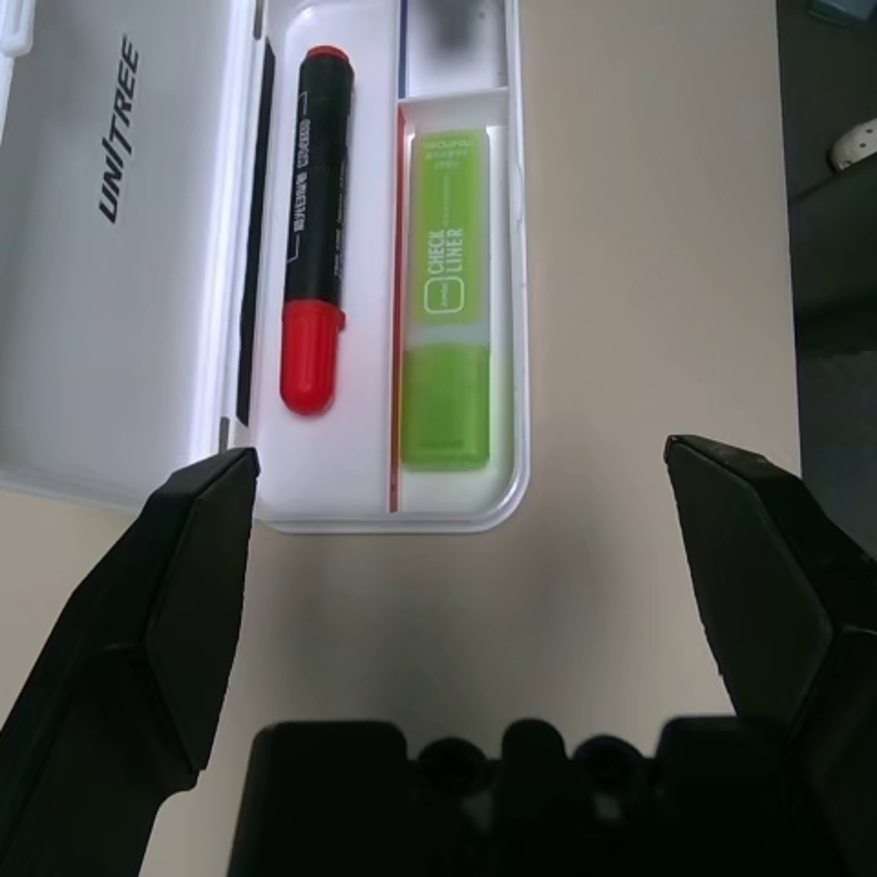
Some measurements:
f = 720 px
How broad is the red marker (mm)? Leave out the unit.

16

